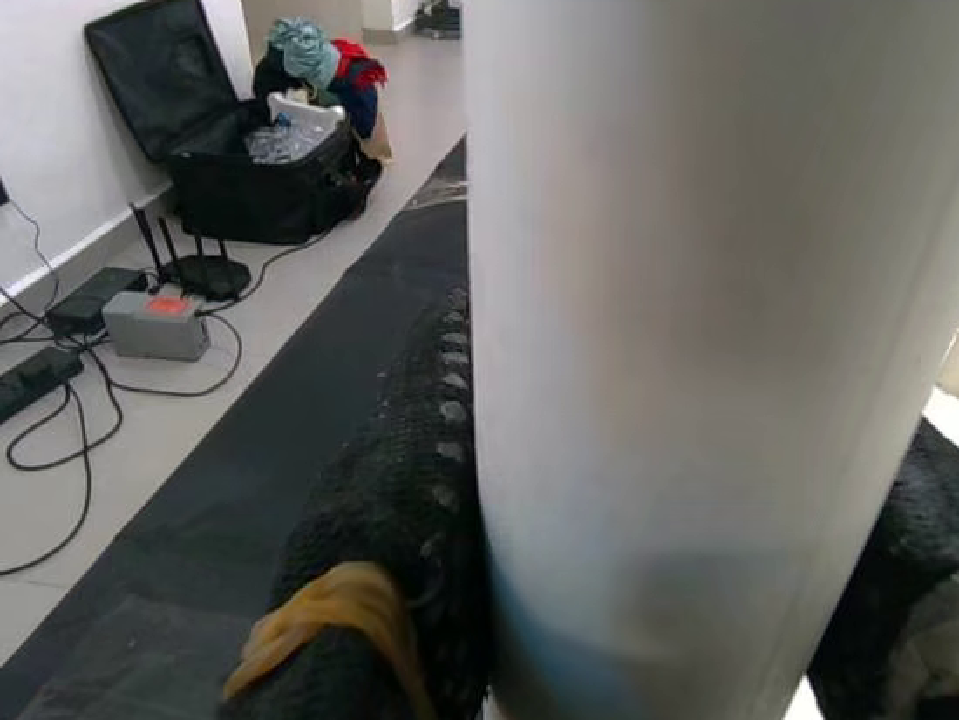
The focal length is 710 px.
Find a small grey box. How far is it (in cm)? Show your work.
Position in the image: (157, 325)
Edges: (105, 325), (204, 325)
Size in the image = 204 − 105 = 99 px
Physical size ≈ 16.4 cm
Depth = focal length × physical size ÷ size in the image = 710 × 16.4 ÷ 99 = 117.6 cm
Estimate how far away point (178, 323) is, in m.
1.171
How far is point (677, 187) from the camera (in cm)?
4.9
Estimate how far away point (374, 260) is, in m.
0.388
